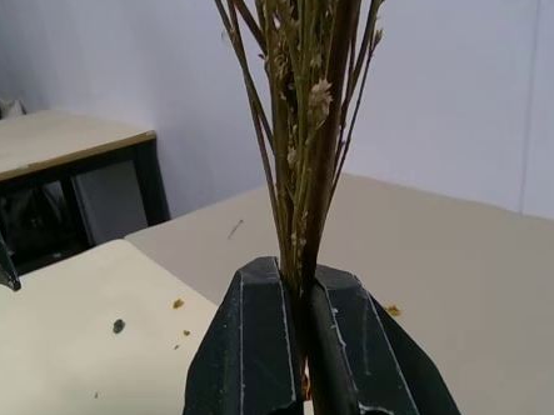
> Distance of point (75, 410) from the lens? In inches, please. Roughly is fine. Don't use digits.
Fifteen inches.
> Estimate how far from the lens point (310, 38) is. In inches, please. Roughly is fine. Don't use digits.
Three inches.
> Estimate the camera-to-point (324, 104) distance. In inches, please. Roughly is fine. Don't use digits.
Three inches.
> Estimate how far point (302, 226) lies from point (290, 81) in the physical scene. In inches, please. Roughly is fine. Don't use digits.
One inch.
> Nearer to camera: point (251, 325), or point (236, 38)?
Point (251, 325).
